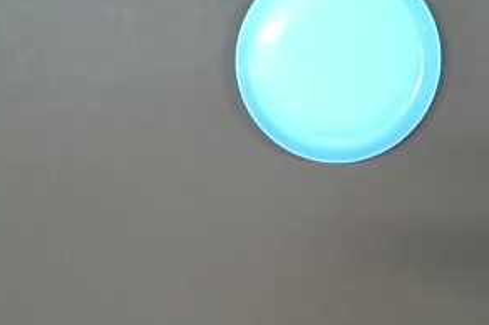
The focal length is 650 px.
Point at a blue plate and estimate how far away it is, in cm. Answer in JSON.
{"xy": [337, 57], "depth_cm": 60.0}
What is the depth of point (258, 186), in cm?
63.0
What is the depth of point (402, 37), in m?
0.592
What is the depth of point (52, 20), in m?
0.622
